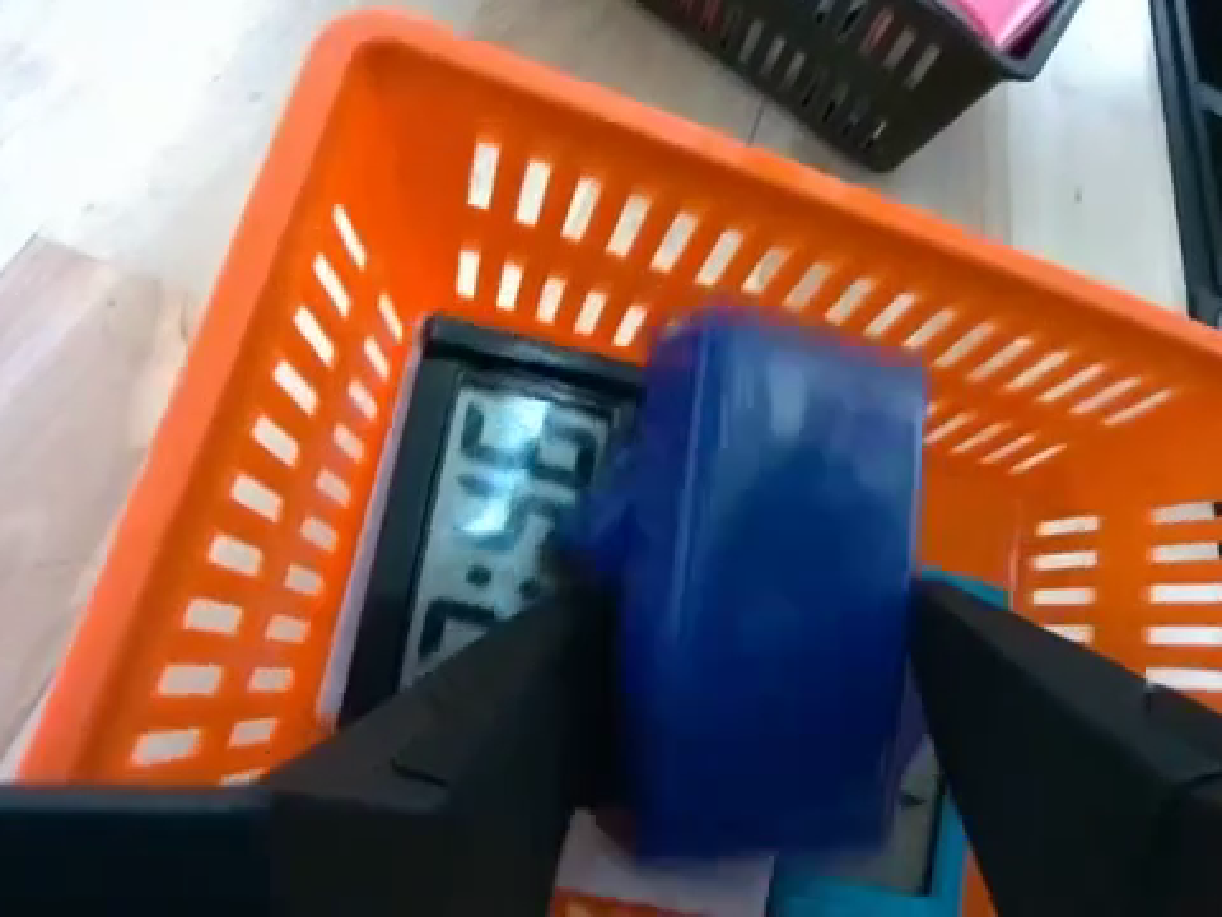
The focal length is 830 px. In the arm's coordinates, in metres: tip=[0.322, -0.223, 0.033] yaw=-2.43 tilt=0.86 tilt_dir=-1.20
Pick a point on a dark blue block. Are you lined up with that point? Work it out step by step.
Dark blue block: at (770, 599)
Spot straight below the gripper: (760, 610)
Error right in the picture ≈ -0.007 m
Error up in the picture ≈ -0.003 m
Picture right, in the arm's axes = (cos(yaw), sin(yaw)) = (cos(-2.43), sin(-2.43)) = (-0.757, -0.653)
Picture up, in the arm's axes = (-sin(yaw), cos(yaw)) = (0.653, -0.757)
Move = error right · picture right + error up · picture up = -0.007 · (-0.757, -0.653) + (-0.003) · (0.653, -0.757) = (0.003, 0.007) m
Goal = tip + move = (0.322, -0.223) + (0.003, 0.007) = (0.325, -0.216) m
Length of the move = √(0.003² + 0.007²) = 0.008 m
Lined up (within 0.02 m)? 0.008 < 0.02, so yes
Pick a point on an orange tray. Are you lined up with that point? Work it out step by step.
Orange tray: at (500, 189)
Spot straight below the gripper: (760, 610)
Error right in the picture ≈ -0.040 m
Error up in the picture ≈ 0.061 m
Picture right, in the arm's axes = (cos(yaw), sin(yaw)) = (cos(-2.43), sin(-2.43)) = (-0.757, -0.653)
Picture up, in the arm's axes = (-sin(yaw), cos(yaw)) = (0.653, -0.757)
Move = error right · picture right + error up · picture up = -0.040 · (-0.757, -0.653) + 0.061 · (0.653, -0.757) = (0.070, -0.020) m
Goal = tip + move = (0.322, -0.223) + (0.070, -0.020) = (0.392, -0.243) m
Length of the move = √(0.070² + (-0.020)²) = 0.073 m
Lined up (within 0.02 m)? 0.073 ≥ 0.02, so no
